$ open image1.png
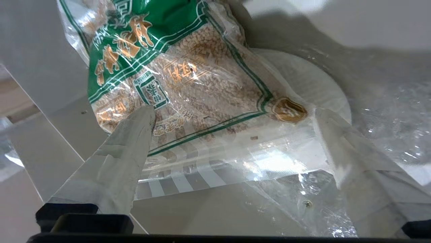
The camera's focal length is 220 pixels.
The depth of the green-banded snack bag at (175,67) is 19 cm.
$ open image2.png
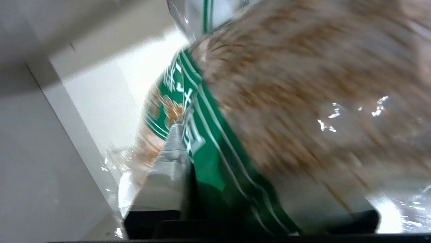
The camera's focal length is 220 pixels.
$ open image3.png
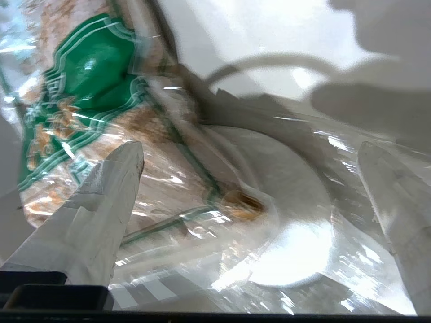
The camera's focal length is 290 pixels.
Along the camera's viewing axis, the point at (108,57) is 18 cm out.
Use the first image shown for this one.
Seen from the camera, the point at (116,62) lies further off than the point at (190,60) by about 4 cm.
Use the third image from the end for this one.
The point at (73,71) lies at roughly 34 cm from the camera.
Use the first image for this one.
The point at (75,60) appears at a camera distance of 34 cm.
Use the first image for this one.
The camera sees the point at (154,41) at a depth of 19 cm.
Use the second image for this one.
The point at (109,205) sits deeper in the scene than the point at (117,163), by 6 cm.
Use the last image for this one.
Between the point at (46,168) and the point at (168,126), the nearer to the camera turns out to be the point at (168,126).
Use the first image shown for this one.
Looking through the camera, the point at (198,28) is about 17 cm away.
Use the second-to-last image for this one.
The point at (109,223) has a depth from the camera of 38 cm.
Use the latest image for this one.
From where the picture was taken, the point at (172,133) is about 17 cm away.
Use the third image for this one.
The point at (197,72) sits 20 cm from the camera.
